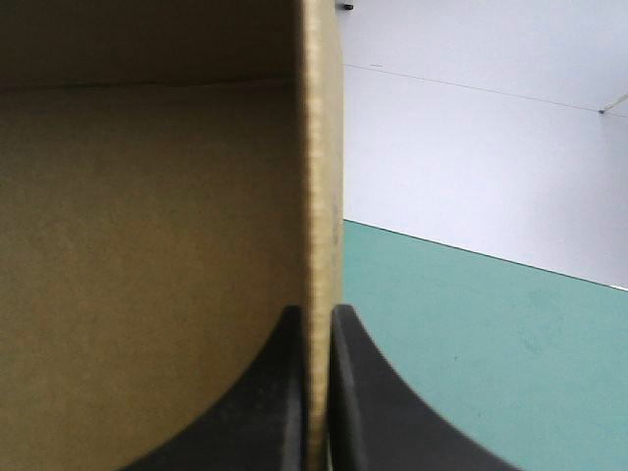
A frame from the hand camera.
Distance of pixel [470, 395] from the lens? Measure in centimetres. approx. 45.9 centimetres
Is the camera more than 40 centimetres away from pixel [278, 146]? nope
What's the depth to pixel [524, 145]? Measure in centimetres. approx. 71.8 centimetres
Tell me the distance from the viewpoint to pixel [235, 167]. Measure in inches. approx. 7.6 inches
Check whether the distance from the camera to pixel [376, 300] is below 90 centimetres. yep
